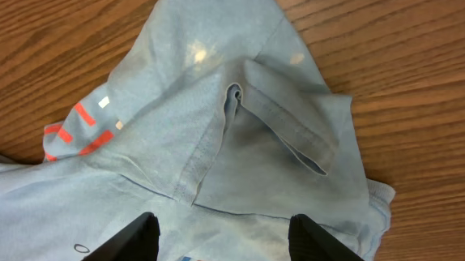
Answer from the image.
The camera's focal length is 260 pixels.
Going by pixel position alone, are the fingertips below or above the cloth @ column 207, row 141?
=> below
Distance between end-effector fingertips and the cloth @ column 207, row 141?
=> about 4.0 inches
